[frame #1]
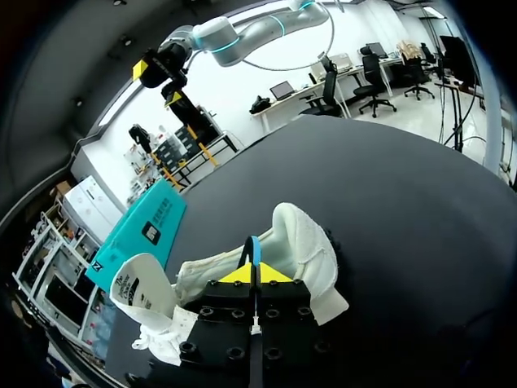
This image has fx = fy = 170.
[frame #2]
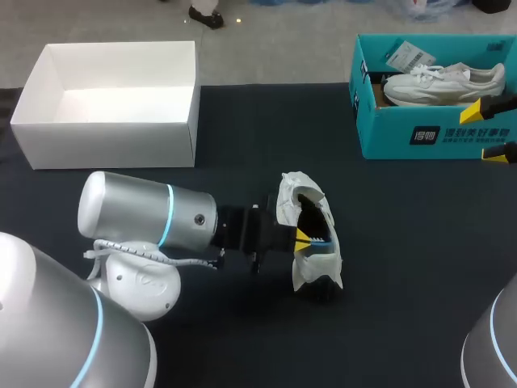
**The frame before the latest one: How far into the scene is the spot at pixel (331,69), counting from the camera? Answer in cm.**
168 cm

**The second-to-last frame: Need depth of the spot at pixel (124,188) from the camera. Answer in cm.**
268 cm

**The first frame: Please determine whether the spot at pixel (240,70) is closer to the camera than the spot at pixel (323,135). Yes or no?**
no

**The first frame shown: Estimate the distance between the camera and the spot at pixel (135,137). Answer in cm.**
198 cm

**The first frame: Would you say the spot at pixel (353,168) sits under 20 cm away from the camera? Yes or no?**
no

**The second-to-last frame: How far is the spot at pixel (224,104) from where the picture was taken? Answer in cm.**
261 cm

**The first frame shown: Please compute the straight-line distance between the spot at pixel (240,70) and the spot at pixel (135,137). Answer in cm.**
204 cm

